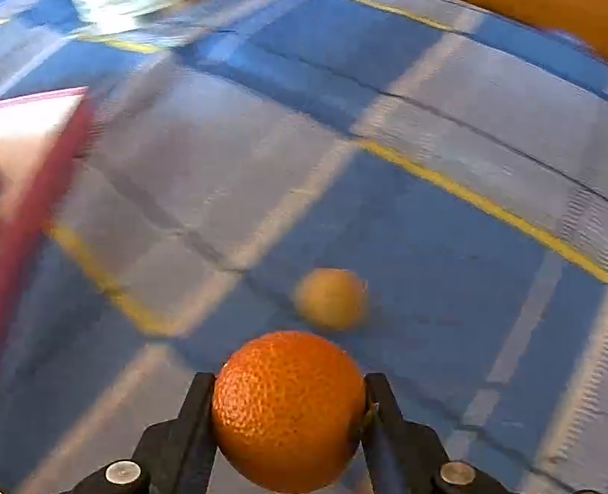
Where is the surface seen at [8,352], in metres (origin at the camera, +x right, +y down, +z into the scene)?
(-0.147, 0.052, 0.191)

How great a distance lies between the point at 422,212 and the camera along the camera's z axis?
0.24m

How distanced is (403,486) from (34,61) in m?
0.48

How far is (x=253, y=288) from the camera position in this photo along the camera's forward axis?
0.22 m

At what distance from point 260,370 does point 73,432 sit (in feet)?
0.45

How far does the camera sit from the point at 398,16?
13.60 inches

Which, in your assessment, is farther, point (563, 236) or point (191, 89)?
point (191, 89)

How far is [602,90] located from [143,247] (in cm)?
33.8

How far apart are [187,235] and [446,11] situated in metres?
0.29

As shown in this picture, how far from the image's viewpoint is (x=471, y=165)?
0.25m

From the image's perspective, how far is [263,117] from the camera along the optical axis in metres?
0.28

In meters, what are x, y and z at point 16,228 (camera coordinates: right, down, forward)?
(-0.161, -0.012, 0.222)

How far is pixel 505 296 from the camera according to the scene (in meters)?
0.21

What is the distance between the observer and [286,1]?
0.37m

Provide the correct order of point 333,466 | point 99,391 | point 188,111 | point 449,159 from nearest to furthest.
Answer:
1. point 333,466
2. point 99,391
3. point 449,159
4. point 188,111

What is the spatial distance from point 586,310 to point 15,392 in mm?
282

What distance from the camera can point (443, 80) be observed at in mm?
294

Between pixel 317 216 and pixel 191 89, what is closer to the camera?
pixel 317 216

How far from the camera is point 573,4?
0.31 meters

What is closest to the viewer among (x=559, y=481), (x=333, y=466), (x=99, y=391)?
(x=333, y=466)

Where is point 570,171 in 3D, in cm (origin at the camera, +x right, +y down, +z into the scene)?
(16.1, -4.7, 24.2)
